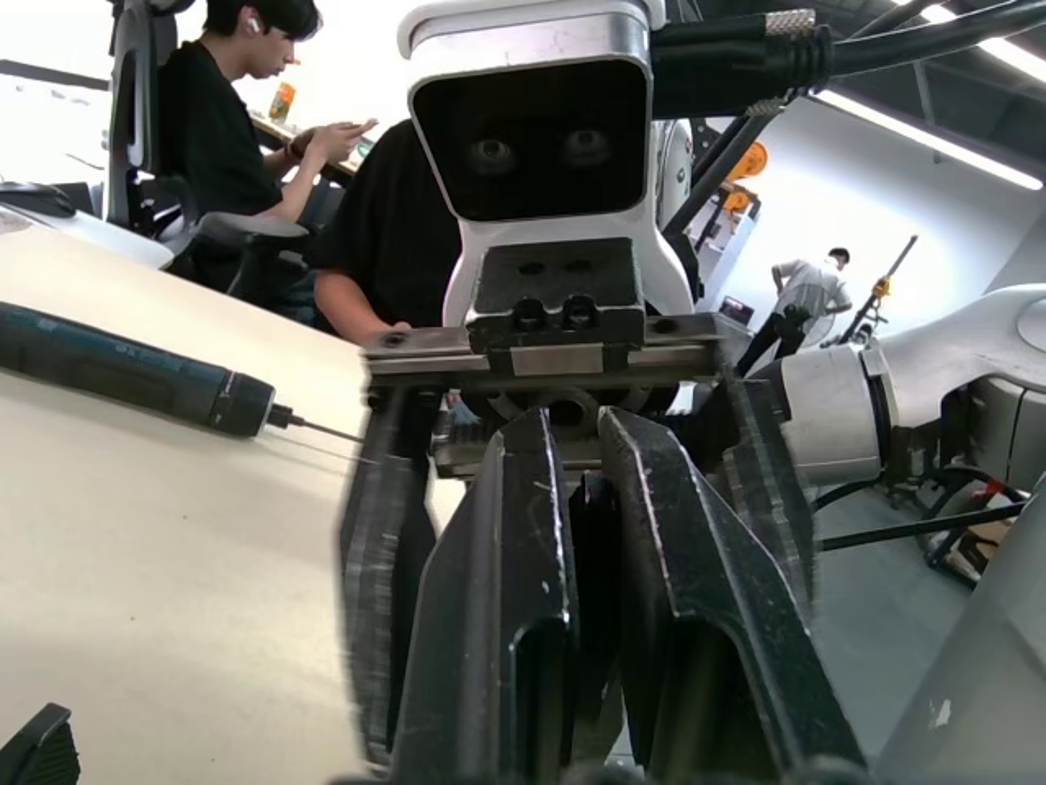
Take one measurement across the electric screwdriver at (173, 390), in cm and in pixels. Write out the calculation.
True size ≈ 3.9 cm
Opposite edges: (166, 416), (184, 356)
Size in the image = √((184 - 166)² + (416 - 356)²) = 63 px
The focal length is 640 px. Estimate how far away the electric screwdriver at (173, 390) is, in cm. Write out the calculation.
Distance from the camera = focal length × true size / size in the image = 640 × 3.9 / 63 = 39.6 cm
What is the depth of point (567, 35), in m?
0.103
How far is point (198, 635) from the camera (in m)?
0.274
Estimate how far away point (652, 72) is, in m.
0.114
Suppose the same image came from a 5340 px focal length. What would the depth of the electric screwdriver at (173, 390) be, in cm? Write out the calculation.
Distance from the camera = focal length × true size / size in the image = 5340 × 3.9 / 63 = 330.6 cm
